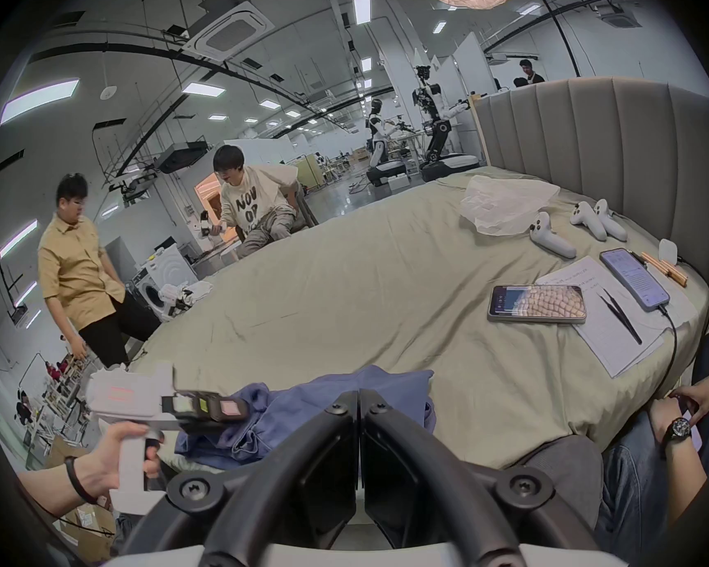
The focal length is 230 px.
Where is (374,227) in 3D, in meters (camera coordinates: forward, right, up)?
(0.803, 0.068, 0.196)

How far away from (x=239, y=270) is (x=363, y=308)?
911mm

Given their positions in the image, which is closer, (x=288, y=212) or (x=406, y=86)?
(x=288, y=212)

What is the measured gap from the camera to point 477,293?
1.170 feet

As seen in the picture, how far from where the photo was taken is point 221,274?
49.63 inches

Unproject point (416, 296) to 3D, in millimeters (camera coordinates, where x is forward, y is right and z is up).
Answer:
(420, 114, -23)

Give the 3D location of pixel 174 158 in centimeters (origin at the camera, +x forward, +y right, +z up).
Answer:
(483.4, -523.3, 364.3)

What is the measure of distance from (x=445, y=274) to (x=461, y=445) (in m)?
0.317

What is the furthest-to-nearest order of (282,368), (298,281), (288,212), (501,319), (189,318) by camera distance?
(288,212) → (189,318) → (298,281) → (282,368) → (501,319)

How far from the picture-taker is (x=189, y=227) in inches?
252.00

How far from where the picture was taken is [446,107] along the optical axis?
6.434ft

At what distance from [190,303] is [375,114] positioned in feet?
13.620

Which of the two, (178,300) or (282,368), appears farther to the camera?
(178,300)

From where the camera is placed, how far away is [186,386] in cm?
45.9

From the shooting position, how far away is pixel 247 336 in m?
0.537

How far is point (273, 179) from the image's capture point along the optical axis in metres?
1.562

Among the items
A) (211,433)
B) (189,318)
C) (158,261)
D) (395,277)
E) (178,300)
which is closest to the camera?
(211,433)

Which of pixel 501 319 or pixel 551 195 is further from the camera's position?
pixel 551 195

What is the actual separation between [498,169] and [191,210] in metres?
8.569

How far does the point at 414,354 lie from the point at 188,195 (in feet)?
28.802

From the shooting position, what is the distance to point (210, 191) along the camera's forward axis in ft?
21.152

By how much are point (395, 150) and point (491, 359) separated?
15.777 feet

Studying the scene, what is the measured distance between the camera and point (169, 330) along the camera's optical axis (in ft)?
2.940
